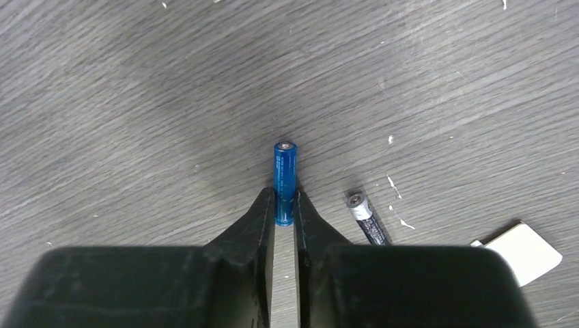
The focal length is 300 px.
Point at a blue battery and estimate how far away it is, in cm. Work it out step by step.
Location: (284, 148)
Edge pixels: (274, 183), (295, 183)
Size in the image = 295 - 274 = 21 px
True size ≈ 1.0 cm
Distance = focal length × true size / size in the image = 300 × 1.0 / 21 = 14.3 cm
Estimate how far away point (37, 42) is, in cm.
12.4
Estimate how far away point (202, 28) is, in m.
0.117
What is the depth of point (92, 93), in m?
0.133
